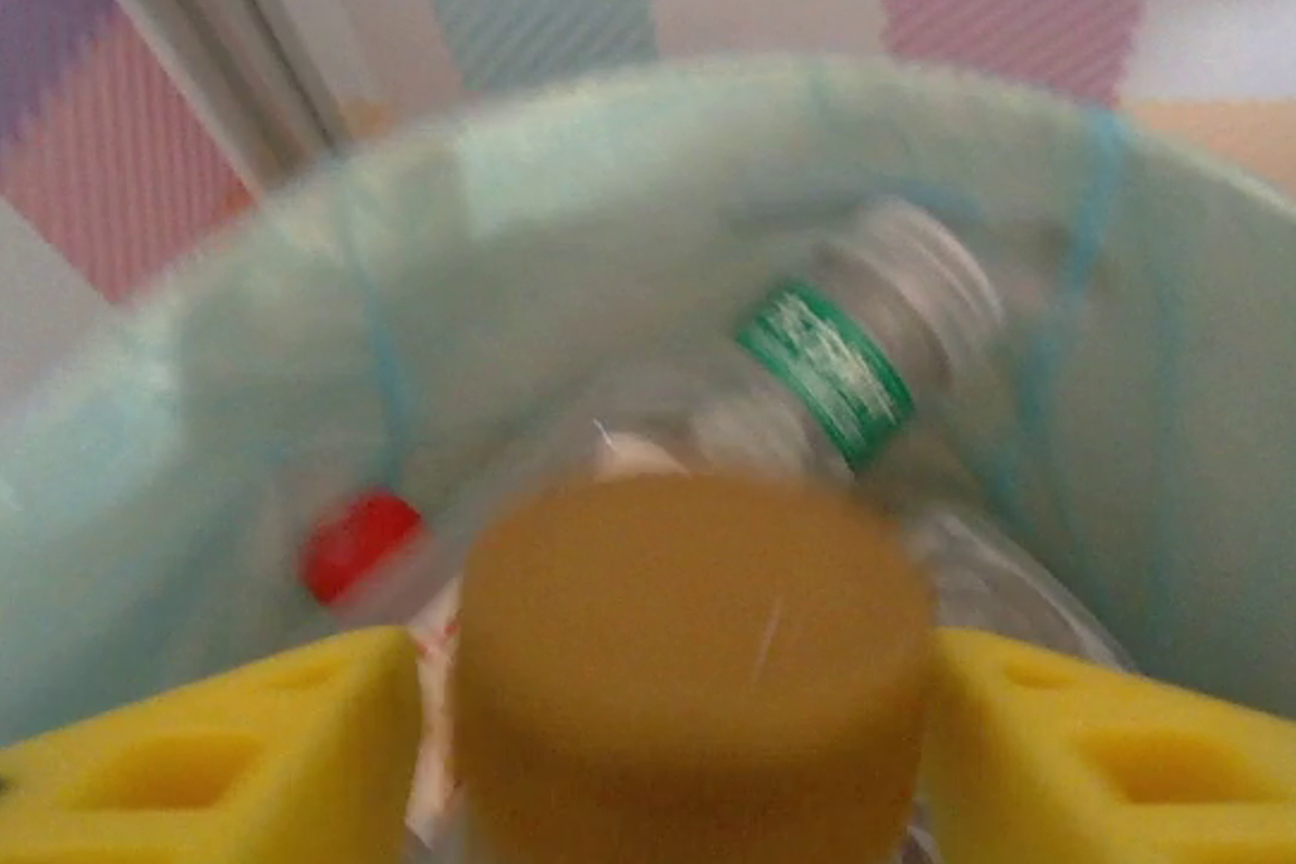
Measured from the camera, is the red cap @ (359, 542) farther or closer than the brown cap @ (686, 669)?
farther
Reply with right or left: which side of the blue-green liner is the green label on in the image?
left
Across the image, toward the red cap @ (359, 542), which way does the green label need to go? Left or right?
left
The green label stays where it is. Does the brown cap @ (686, 669) need to move up or down in the image to get there?
up
If the red cap @ (359, 542) were slid to the green label, which way would it move in the image, down or up?
up
The red cap @ (359, 542) is where the brown cap @ (686, 669) has to end up. Which way does it move, left or right?
left
Does the red cap @ (359, 542) measure more than 40 mm in width?
nope
hey, quick one: if someone slid the brown cap @ (686, 669) over to the green label, would it be getting closer to the camera or farther from it?
farther
